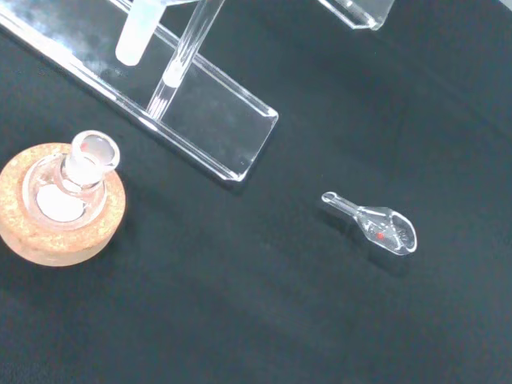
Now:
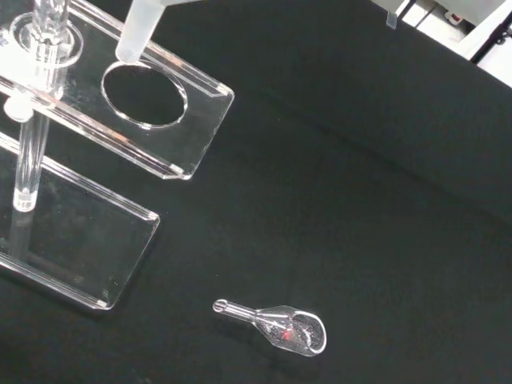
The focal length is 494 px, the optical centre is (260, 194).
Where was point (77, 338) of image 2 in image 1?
[213, 200]
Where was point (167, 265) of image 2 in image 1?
[283, 157]
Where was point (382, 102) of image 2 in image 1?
[465, 53]
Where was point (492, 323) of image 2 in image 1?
out of view
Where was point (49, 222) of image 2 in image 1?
[189, 101]
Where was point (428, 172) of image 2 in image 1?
[504, 123]
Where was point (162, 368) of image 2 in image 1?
[280, 239]
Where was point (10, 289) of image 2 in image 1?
[160, 149]
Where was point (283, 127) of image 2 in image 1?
[379, 59]
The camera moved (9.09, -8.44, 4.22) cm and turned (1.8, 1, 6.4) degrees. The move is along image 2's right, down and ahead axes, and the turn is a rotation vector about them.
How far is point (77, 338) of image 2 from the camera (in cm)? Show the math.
In image 1: (213, 200)
Lens distortion: small
With the camera's turn undone = (213, 200) rotated by (-1.8, -1, -6.4) degrees = (206, 221)
Disparity in x = 206 - 77 = 129 px
Pixels from centre = 206 - 260 = -54 px
Depth = (focal length × move right - pixels from centre × move ahead) / disparity = (494 × 9.09 - (-54) × 4.22) / 129 = (4490.46 - (-227.88)) / 129 = 4718.34 / 129 = 36.6 cm
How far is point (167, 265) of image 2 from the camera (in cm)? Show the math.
In image 1: (283, 157)
Lens distortion: small
With the camera's turn undone = (283, 157) rotated by (-1.8, -1, -6.4) degrees = (271, 171)
Disparity in x = 271 - 167 = 104 px
Pixels from centre = 271 - 260 = 11 px
Depth = (focal length × move right - pixels from centre × move ahead) / disparity = (494 × 9.09 - 11 × 4.22) / 104 = (4490.46 - 46.42) / 104 = 4444.04 / 104 = 42.7 cm
